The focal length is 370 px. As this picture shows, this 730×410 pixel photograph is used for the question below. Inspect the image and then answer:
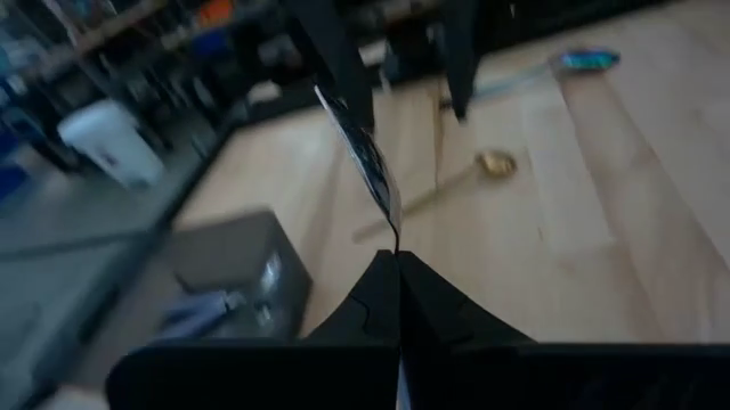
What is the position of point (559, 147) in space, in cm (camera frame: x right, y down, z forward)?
(18.5, -5.9, 35.4)

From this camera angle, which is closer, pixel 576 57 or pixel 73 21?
pixel 576 57

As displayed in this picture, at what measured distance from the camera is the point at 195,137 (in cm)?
339.4

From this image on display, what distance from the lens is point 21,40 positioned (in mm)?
3027

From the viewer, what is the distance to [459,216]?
33.9 cm

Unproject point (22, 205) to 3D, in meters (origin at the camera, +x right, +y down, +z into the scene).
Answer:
(-3.543, -0.033, 3.748)

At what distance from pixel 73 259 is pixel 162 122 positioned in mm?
1844

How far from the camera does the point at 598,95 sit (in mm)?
386

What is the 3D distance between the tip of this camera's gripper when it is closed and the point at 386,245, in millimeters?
240

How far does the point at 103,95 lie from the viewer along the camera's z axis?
122.49 inches

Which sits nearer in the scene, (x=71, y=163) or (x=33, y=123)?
(x=33, y=123)

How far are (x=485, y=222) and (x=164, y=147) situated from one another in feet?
12.19

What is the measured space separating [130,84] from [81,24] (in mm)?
681

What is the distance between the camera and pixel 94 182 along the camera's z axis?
3.54m

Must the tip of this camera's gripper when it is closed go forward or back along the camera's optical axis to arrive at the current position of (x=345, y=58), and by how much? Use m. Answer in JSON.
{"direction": "forward", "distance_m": 0.075}

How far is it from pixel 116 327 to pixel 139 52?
3.86 meters

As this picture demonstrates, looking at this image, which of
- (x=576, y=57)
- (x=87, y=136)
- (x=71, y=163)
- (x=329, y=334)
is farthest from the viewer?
(x=71, y=163)

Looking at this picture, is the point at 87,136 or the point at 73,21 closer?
the point at 87,136

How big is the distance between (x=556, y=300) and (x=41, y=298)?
3114 millimetres

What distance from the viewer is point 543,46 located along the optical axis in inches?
19.67

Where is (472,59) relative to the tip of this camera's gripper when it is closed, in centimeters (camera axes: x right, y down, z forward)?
(3.8, -8.7, 5.8)

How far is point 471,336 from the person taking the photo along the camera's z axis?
0.06 metres

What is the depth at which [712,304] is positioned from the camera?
0.22m

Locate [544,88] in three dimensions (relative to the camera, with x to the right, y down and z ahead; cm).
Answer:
(20.7, -14.2, 43.0)

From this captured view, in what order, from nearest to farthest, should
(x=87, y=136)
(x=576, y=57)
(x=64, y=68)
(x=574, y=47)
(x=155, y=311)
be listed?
(x=155, y=311) < (x=576, y=57) < (x=574, y=47) < (x=87, y=136) < (x=64, y=68)

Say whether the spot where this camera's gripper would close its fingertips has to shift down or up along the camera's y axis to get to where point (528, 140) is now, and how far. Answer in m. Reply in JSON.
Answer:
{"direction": "up", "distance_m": 0.089}

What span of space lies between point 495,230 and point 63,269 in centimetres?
318.2
